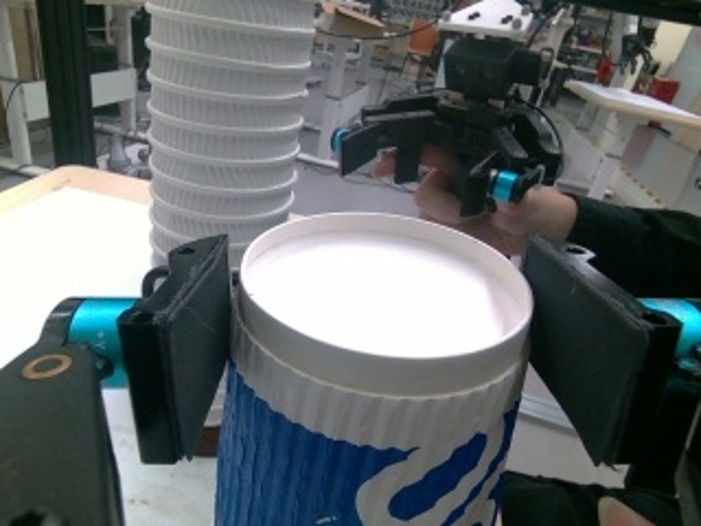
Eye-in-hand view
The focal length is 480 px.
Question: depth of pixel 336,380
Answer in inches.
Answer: 3.0 inches

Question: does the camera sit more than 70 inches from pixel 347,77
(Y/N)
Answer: Y

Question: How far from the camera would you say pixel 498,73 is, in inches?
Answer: 11.3 inches

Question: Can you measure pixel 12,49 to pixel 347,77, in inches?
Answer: 68.6 inches

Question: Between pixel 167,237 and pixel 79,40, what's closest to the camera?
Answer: Pixel 167,237

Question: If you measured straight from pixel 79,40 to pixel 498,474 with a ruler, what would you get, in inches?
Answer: 56.2 inches

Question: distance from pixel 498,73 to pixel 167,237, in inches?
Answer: 8.4 inches

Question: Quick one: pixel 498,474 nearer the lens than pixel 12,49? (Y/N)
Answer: Y

